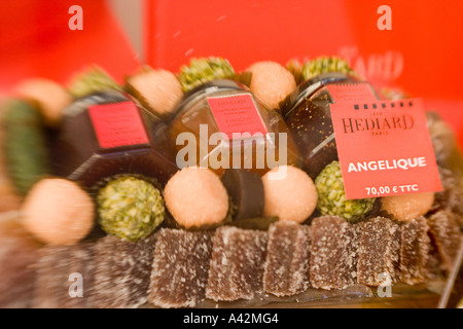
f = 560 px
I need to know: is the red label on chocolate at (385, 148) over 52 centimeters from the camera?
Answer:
No.
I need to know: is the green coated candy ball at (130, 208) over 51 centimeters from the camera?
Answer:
No.
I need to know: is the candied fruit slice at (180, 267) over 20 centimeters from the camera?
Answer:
Yes.
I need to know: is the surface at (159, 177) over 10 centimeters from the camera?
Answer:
Yes.
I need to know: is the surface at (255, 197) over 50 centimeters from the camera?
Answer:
No.
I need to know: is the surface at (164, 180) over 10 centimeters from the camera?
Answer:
Yes.
